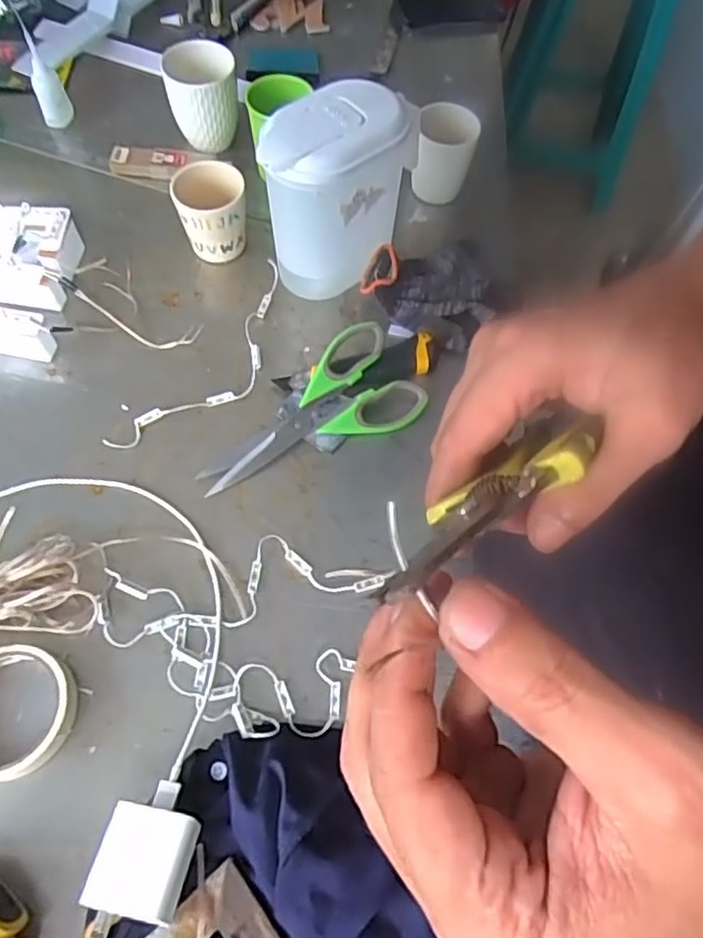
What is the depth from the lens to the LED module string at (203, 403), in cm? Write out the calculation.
Edges: (277, 265), (106, 448)
Actual size across the line of sight ≈ 24.8 cm
Size in the image = sqrt((277 - 106)^2 + (448 - 265)^2) = 250 px
Focal length ≈ 650 px
Distance = focal length * actual size / size in the image = 650 * 24.8 / 250 = 64.5 cm
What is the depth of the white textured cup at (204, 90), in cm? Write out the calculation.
Edges: (196, 39), (206, 154)
Actual size across the line of sight ≈ 13.7 cm
Size in the image = sqrt((206 - 196)^2 + (154 - 39)^2) = 115 px
Distance = focal length * actual size / size in the image = 650 * 13.7 / 115 = 77.4 cm
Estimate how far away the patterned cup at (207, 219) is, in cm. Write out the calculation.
Edges: (209, 160), (209, 264)
Actual size across the line of sight ≈ 11.2 cm
Size in the image = 264 - 160 = 104 px
Distance = focal length * actual size / size in the image = 650 * 11.2 / 104 = 70.0 cm
